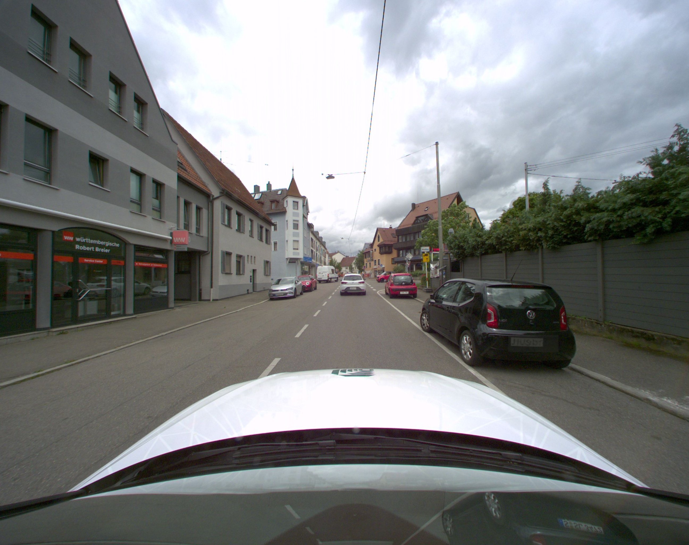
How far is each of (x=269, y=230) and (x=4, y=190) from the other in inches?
790

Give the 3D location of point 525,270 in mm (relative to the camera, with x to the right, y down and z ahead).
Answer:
(5759, -6, 8447)

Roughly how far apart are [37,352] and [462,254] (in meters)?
14.4

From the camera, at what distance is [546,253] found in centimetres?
747

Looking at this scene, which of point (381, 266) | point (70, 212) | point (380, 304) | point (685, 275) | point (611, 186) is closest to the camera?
point (685, 275)

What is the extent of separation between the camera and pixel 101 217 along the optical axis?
28.3 ft

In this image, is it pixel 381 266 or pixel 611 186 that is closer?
pixel 611 186

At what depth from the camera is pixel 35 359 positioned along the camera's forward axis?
17.1 ft

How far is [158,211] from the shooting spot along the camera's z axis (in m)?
11.4

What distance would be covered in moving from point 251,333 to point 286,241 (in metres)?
34.3

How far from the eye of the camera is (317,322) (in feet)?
26.0

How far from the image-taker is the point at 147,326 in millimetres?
8303

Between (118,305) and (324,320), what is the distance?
8177 millimetres

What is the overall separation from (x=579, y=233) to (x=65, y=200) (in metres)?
14.1

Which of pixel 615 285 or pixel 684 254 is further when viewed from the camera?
pixel 615 285

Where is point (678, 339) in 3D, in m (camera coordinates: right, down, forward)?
(5.67, 1.17, 4.44)

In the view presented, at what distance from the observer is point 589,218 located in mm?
5602

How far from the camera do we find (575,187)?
6.76m

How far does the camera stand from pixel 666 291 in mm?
4666

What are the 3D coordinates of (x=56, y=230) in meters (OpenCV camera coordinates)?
(-8.27, -1.14, 7.28)

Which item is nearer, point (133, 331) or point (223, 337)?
point (223, 337)

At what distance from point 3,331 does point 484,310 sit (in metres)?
10.8

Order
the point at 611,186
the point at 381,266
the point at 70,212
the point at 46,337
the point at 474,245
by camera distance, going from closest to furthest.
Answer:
the point at 611,186 → the point at 46,337 → the point at 70,212 → the point at 474,245 → the point at 381,266
